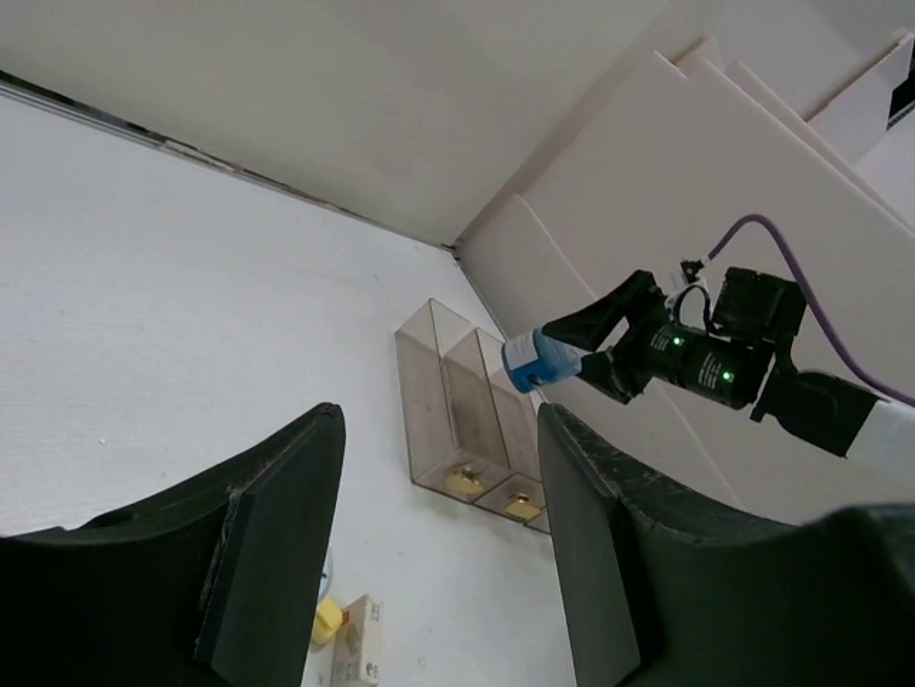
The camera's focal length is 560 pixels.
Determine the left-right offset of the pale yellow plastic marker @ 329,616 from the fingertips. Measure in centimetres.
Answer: left: 7.9 cm
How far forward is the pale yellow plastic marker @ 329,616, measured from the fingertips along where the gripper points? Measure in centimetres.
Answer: ~1.3 cm
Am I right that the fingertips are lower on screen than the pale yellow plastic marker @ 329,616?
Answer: no
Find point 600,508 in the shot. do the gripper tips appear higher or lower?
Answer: higher
